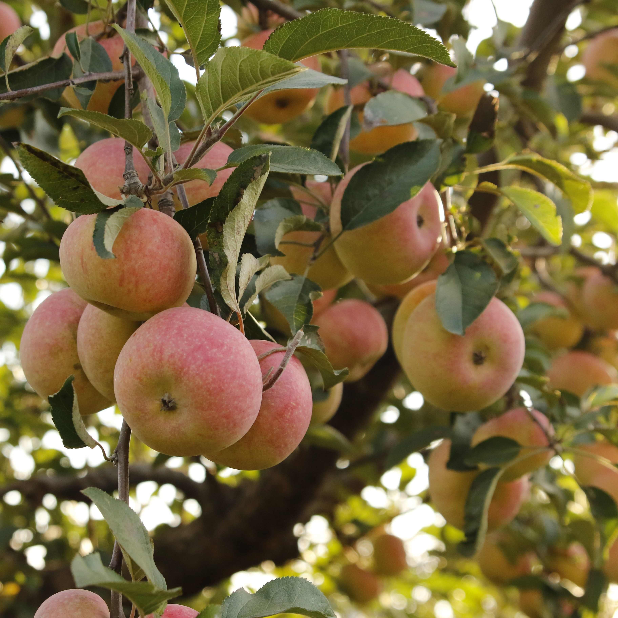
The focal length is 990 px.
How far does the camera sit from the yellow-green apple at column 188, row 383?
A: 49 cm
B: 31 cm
A: 49 cm
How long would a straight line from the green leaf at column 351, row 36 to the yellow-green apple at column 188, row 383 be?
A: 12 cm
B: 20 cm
B: 20 cm
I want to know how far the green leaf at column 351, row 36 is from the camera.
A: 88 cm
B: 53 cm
B: 53 cm
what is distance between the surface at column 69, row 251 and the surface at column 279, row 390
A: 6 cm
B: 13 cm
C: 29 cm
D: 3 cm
B: 13 cm
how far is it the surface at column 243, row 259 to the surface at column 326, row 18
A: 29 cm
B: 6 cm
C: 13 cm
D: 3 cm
C: 13 cm
